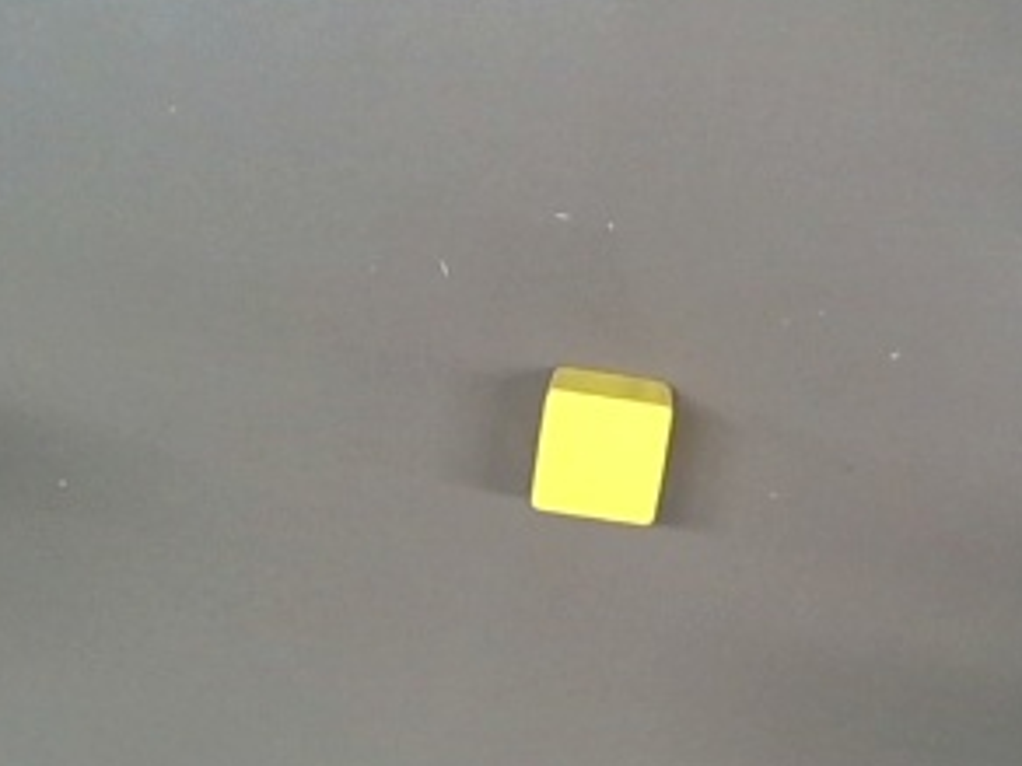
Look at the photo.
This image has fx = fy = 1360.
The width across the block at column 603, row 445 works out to 5cm.
